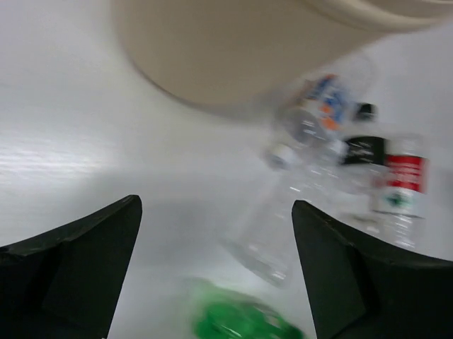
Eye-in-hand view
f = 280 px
(1) In 3D, how far are the fingertips from the bin at [233, 49]? (in cm) Reply in plain English.
Solution: Measured from the fingertips, the bin at [233, 49] is 10.2 centimeters away.
(2) Estimate the straight-line distance from the gripper tips to the green bottle at [241, 321]. (in cm) Reply in plain English.
Solution: Right now, the green bottle at [241, 321] is 25.7 centimeters from the gripper tips.
